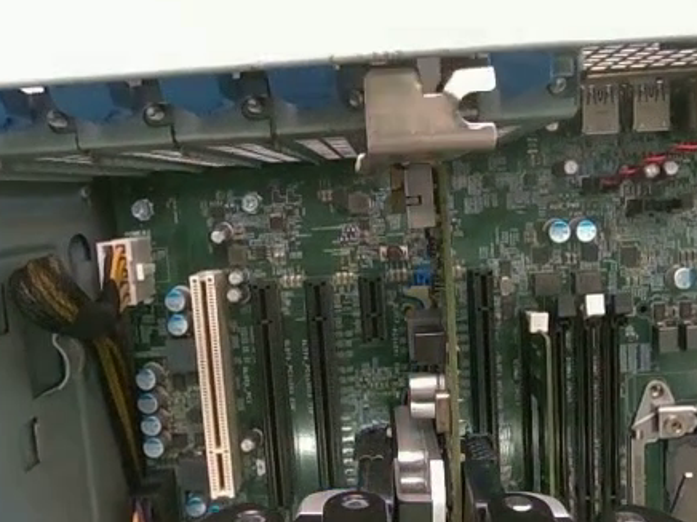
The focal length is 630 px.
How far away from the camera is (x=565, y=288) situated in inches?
9.23

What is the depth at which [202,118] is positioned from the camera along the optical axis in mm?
129

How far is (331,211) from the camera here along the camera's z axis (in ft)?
0.78

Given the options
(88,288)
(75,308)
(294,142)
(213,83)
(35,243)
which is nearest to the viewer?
(213,83)

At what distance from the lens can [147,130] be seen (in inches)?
5.13

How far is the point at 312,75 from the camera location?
11.3 centimetres

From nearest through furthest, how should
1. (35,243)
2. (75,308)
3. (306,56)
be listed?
(306,56) → (75,308) → (35,243)

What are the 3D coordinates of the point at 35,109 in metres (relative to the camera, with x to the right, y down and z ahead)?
(-0.063, -0.030, 0.129)

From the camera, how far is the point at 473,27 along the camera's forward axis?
0.279ft

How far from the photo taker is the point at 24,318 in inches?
7.63

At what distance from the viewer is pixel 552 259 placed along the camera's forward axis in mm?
235

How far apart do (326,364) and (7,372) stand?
0.11m

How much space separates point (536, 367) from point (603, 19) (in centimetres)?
16.7

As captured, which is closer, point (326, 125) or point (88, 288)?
point (326, 125)

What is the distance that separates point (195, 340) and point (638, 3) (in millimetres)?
195

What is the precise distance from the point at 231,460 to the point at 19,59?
7.12 inches

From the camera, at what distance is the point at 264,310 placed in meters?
0.23

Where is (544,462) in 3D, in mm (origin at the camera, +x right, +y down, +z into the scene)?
(76, 78, 240)

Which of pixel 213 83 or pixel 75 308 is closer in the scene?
pixel 213 83

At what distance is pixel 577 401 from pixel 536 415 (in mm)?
17

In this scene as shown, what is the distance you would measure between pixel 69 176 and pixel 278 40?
0.461ft

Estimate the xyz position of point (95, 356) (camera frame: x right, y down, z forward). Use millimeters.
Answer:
(-91, 35, 232)

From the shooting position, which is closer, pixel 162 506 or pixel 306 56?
pixel 306 56
